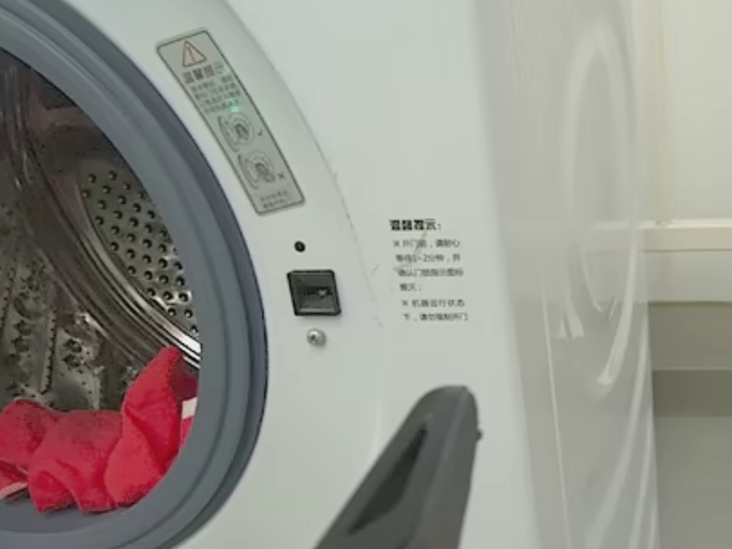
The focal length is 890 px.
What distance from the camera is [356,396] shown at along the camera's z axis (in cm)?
42.5

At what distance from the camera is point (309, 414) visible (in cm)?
44.0

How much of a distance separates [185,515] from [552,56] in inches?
11.60

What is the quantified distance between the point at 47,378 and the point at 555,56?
51.8 cm

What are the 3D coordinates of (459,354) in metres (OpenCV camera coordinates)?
(0.039, 0.034, 0.377)

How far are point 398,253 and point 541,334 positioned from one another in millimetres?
81

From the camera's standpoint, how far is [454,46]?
33.2 cm

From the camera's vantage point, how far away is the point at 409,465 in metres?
0.095

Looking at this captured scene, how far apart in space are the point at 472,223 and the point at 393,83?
61mm

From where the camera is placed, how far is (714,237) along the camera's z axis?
3.575 ft

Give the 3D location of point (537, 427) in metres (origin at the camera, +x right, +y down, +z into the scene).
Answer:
(0.075, 0.069, 0.396)

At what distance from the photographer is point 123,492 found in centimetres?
52.9

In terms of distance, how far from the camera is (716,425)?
40.77 inches

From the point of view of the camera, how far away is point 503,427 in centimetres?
38.2

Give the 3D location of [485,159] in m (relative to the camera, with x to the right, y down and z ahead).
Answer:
(0.045, -0.045, 0.344)

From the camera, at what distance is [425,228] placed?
0.363 meters
